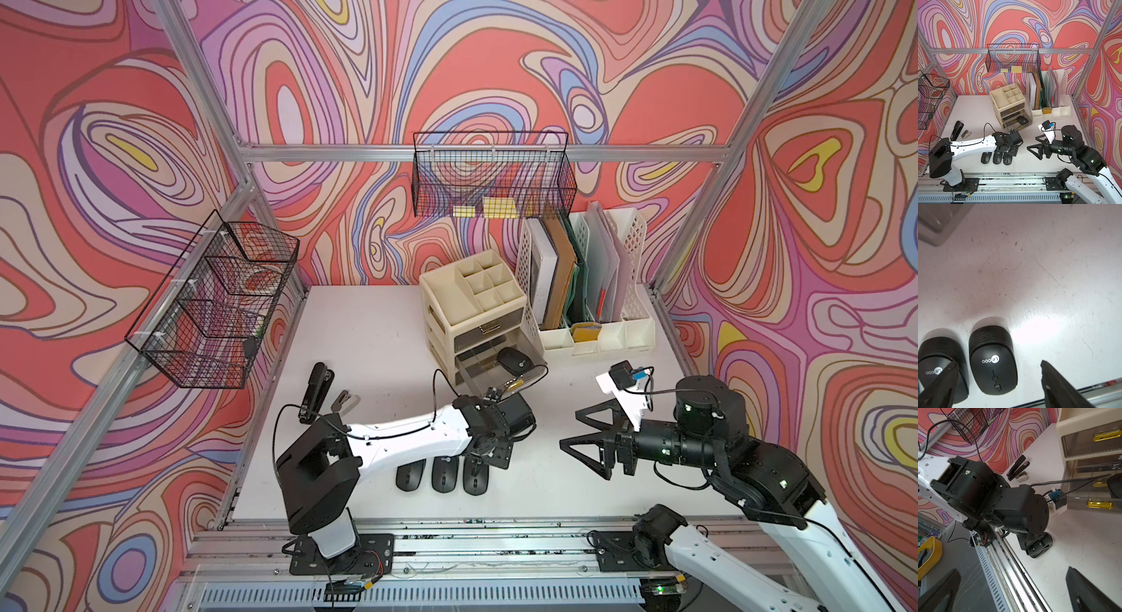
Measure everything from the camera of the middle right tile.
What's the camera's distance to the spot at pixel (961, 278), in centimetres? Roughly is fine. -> 14 cm
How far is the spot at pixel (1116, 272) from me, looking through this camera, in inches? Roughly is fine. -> 7 in
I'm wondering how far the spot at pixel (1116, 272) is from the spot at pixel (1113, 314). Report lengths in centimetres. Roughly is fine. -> 5 cm
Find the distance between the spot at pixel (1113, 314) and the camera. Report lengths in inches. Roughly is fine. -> 7 in
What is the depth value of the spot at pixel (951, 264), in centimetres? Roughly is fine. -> 13 cm
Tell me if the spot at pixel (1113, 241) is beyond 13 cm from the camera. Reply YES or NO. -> YES
